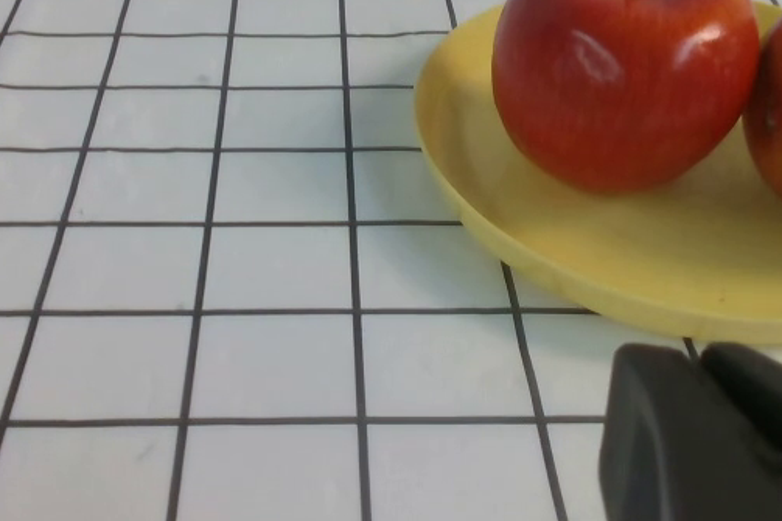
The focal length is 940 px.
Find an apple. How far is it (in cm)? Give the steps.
Pixel: (628, 44)
Edge pixels: (495, 30), (749, 93)
Apparent size = √((749 − 495)² + (93 − 30)²) = 262 px
Physical size ≈ 7.7 cm
Depth = focal length × physical size / apparent size = 940 × 7.7 / 262 = 27.6 cm
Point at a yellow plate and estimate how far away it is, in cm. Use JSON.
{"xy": [705, 258], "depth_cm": 29.4}
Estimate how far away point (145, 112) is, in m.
0.36
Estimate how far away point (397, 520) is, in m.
0.23
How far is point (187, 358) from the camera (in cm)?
26.9
